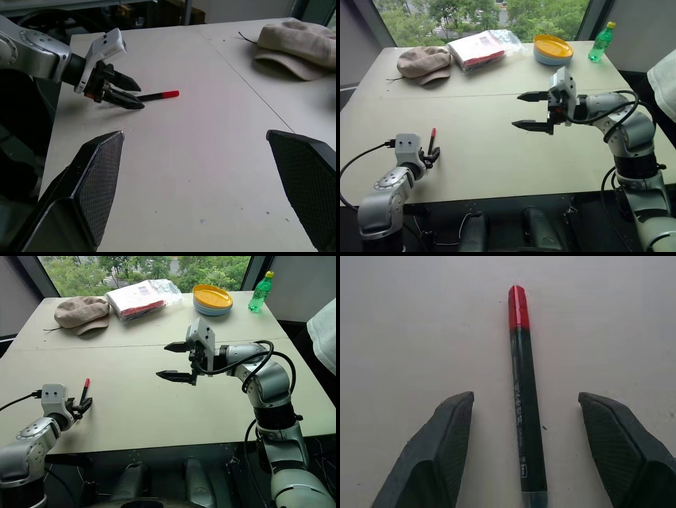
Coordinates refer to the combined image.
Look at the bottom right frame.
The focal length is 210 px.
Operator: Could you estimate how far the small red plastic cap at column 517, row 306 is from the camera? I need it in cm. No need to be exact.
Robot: 12cm
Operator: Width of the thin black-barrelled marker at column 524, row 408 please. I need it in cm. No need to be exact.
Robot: 1cm
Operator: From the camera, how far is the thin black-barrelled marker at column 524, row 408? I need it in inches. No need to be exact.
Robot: 4in
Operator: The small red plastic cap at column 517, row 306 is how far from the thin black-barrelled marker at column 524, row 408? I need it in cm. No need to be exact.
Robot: 6cm
